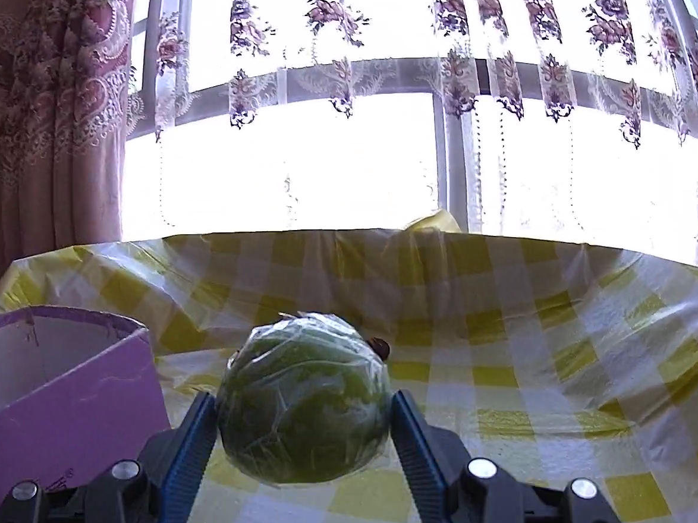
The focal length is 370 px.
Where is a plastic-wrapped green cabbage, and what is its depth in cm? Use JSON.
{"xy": [305, 392], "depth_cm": 9.7}
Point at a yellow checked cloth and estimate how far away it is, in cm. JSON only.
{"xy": [556, 357], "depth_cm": 38.9}
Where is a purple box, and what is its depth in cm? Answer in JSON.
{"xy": [44, 394], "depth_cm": 17.3}
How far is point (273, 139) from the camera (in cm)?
64.1
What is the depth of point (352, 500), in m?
0.244
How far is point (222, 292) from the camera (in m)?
0.622
